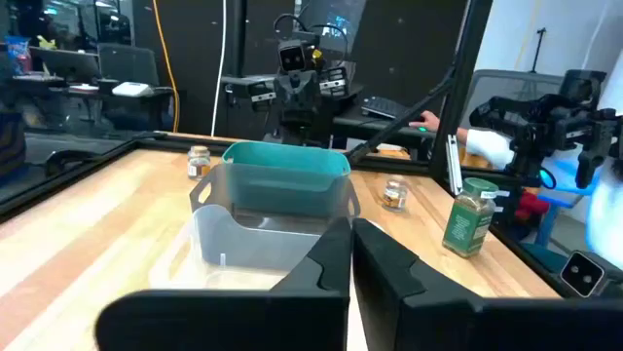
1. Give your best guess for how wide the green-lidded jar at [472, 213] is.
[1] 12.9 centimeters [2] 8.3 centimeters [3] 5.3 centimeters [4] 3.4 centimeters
[3]
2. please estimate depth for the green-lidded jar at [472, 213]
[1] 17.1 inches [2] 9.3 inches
[1]
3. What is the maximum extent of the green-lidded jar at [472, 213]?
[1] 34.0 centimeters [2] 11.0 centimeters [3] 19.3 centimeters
[2]
